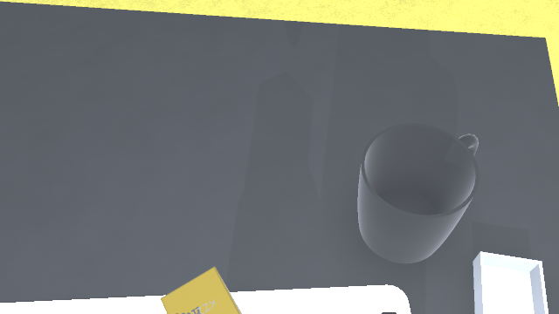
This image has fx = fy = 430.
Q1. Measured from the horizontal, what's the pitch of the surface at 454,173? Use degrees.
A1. 89

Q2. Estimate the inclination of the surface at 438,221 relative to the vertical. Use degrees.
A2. 0

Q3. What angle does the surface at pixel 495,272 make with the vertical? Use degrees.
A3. 90

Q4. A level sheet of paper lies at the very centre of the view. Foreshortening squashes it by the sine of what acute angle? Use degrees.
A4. 55

